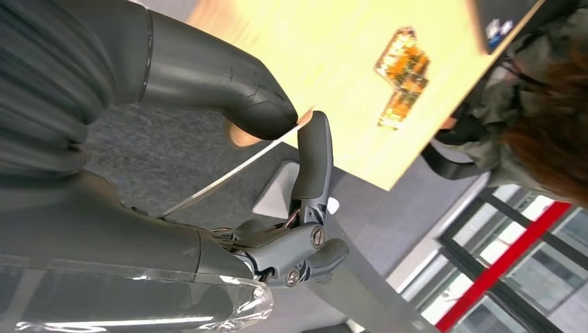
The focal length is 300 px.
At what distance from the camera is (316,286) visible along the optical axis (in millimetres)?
1163

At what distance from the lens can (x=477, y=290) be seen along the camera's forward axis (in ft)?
3.889

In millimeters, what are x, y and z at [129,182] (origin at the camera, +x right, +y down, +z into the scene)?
(-614, 46, 1110)

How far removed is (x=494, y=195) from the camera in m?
2.981

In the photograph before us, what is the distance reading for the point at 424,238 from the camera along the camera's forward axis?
10.196 ft

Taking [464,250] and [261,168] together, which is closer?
[261,168]

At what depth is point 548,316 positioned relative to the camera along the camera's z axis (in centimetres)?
251.5

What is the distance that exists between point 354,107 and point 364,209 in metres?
1.831

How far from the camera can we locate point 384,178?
0.526 metres

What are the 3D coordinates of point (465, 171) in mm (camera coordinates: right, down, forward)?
(491, 2, 848)

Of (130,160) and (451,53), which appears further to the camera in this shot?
(130,160)

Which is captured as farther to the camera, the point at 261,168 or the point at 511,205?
the point at 511,205

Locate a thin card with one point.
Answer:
[228, 176]

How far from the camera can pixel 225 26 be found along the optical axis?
25.4 cm

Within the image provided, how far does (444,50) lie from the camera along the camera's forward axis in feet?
1.358

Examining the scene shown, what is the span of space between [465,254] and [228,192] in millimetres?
2756

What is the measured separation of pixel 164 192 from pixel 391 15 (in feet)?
3.642
